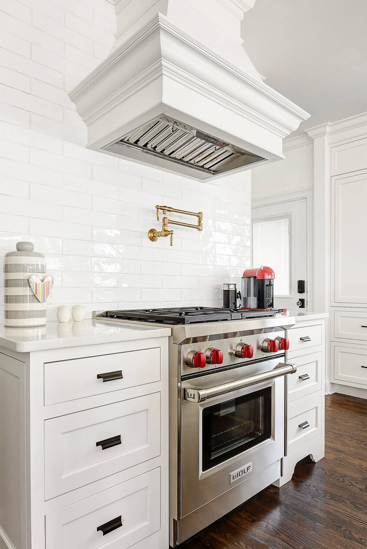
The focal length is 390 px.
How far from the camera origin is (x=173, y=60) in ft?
5.03

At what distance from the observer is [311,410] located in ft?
7.33

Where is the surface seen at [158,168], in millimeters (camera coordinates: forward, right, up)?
(2263, -143, 624)

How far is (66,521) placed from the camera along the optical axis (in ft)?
3.78

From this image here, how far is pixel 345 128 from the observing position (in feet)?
12.8

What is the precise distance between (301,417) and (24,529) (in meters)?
1.51

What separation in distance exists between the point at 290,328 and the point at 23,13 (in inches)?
78.3

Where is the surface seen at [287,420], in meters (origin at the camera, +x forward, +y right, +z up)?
(2.01, 0.55, -0.76)

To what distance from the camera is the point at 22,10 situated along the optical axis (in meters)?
1.77

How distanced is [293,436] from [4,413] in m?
1.47

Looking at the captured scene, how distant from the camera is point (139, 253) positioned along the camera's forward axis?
7.14 feet

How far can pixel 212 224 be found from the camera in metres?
2.62

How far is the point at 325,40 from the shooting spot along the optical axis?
104 inches

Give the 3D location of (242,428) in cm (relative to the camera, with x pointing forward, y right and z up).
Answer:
(177, 27, -71)

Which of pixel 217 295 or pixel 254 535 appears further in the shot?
pixel 217 295

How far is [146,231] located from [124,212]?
6.8 inches

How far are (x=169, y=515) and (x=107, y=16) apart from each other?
8.04ft

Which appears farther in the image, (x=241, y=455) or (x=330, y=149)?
(x=330, y=149)

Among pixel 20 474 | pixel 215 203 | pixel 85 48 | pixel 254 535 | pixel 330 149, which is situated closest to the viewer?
pixel 20 474

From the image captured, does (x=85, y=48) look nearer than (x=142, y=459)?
No

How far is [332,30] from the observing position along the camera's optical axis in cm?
253

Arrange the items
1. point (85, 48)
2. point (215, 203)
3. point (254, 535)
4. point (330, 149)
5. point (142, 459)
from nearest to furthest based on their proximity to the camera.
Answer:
1. point (142, 459)
2. point (254, 535)
3. point (85, 48)
4. point (215, 203)
5. point (330, 149)

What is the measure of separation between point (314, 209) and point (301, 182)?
400 millimetres
